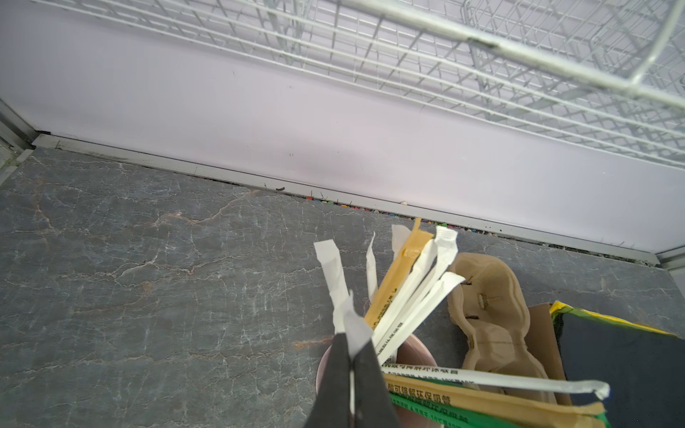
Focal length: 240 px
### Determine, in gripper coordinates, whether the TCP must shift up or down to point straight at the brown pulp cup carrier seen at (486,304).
down

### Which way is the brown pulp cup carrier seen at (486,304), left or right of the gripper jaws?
right

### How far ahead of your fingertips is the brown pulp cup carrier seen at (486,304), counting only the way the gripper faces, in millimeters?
around 186 millimeters

